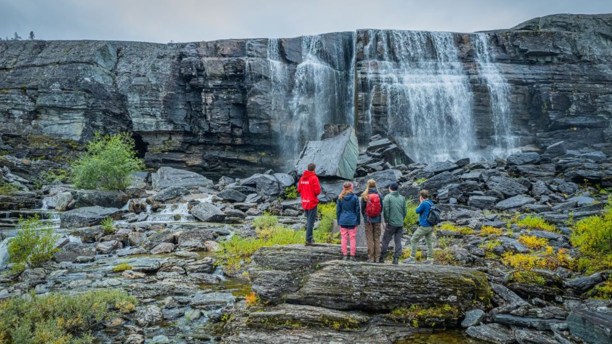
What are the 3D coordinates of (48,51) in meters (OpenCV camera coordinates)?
(-27.79, -12.97, 35.58)

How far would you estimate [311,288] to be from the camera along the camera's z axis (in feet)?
21.6

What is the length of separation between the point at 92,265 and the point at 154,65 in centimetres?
3013

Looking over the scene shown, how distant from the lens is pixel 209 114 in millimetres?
33863

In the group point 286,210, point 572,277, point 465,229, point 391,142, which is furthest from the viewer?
point 391,142

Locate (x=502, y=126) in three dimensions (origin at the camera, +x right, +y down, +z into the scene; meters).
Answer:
(18.98, -4.39, 31.62)

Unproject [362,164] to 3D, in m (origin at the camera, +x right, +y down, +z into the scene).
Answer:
(4.33, -0.57, 25.01)

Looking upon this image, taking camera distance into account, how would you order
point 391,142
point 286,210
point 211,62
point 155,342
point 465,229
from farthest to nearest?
point 211,62
point 391,142
point 286,210
point 465,229
point 155,342

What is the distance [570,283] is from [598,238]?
2141mm

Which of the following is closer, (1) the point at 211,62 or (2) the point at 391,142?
(2) the point at 391,142

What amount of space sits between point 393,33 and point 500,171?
18736 mm

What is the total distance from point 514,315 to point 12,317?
931cm

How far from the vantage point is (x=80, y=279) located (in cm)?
949

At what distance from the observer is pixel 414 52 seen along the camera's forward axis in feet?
107

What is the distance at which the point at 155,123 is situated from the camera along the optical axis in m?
34.8

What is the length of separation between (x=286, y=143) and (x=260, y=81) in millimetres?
6663

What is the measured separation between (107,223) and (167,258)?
600 centimetres

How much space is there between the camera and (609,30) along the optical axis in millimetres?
35204

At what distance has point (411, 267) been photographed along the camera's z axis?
22.1 ft

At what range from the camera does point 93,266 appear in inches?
438

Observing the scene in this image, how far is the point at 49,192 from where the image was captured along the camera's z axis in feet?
79.2

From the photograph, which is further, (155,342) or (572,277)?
(572,277)
